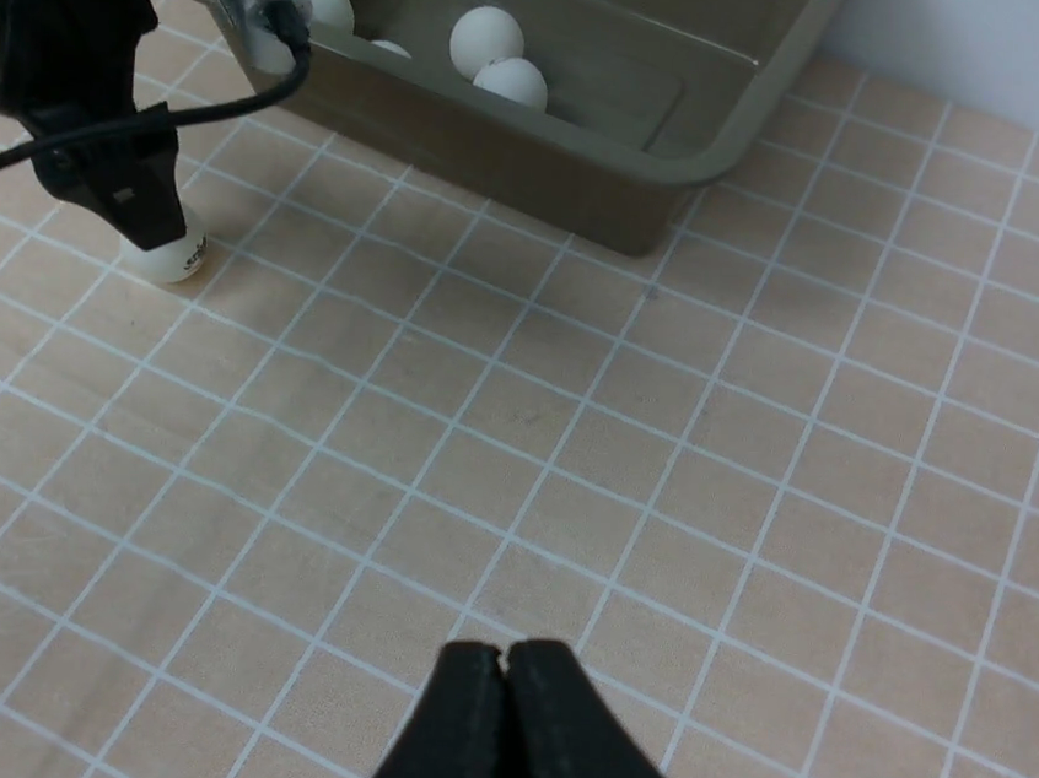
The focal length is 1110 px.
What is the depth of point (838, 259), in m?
0.56
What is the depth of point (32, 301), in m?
0.54
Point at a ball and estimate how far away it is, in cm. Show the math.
Location: (484, 38)
Edge pixels: (451, 55), (516, 22)
Apparent size = √((516 - 451)² + (55 - 22)²) = 73 px
Actual size ≈ 3.9 cm
Distance = focal length · actual size / apparent size = 1110 · 3.9 / 73 = 59.3 cm
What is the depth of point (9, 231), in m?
0.56
